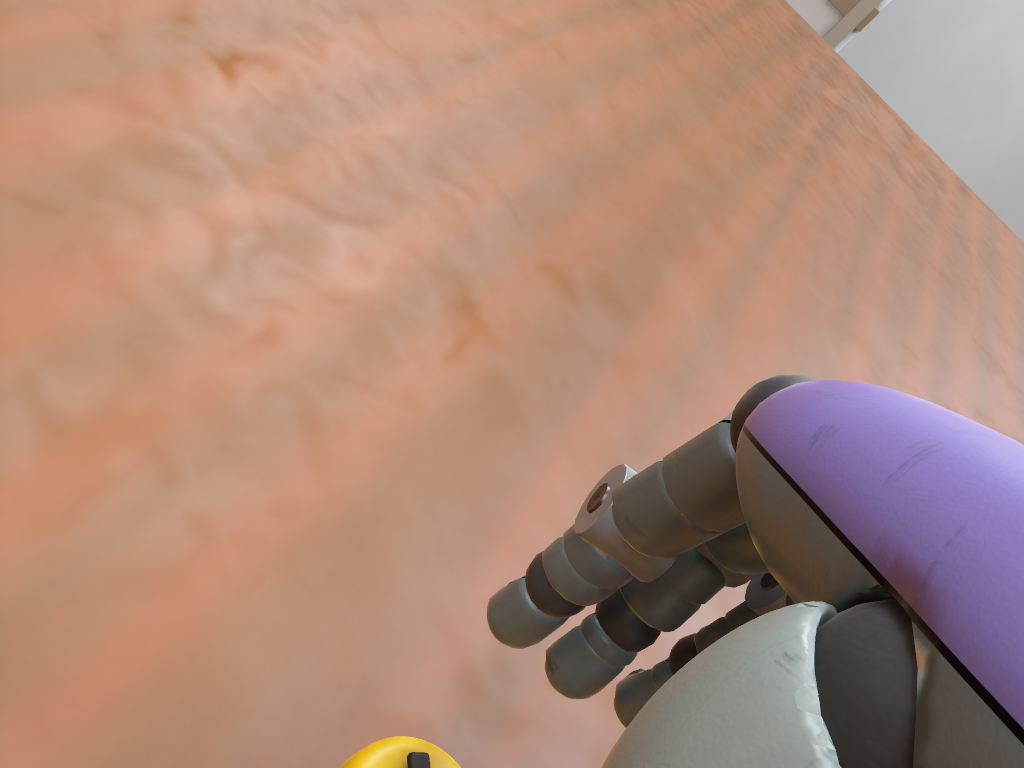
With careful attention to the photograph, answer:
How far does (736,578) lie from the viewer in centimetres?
17.7

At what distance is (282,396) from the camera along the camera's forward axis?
283 millimetres

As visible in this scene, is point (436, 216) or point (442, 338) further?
point (436, 216)

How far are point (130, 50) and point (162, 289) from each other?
0.363 feet

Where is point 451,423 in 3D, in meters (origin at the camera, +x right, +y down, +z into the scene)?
(-0.021, 0.014, 0.321)

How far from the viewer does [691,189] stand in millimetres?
563

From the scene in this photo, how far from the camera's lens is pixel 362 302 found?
0.33m

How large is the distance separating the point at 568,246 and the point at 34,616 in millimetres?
293

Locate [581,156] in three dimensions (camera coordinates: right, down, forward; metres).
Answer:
(0.038, -0.125, 0.499)

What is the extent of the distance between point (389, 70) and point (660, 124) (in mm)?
225

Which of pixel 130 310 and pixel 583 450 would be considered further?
pixel 583 450

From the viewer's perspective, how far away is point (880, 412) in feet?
0.34

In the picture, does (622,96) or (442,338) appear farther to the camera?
(622,96)

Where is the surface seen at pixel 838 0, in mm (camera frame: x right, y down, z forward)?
(512, -602, 1427)

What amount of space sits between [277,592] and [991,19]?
222.1 centimetres

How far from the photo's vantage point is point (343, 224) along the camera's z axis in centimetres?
34.7

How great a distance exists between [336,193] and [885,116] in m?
0.82

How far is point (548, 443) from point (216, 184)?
152mm

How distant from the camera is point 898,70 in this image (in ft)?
6.87

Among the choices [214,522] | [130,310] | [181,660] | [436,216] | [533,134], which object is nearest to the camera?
[181,660]

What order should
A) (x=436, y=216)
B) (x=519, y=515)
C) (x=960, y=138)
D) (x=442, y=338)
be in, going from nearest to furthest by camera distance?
(x=519, y=515) < (x=442, y=338) < (x=436, y=216) < (x=960, y=138)

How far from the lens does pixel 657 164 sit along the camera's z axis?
1.817 feet

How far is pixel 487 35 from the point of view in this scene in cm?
51.4
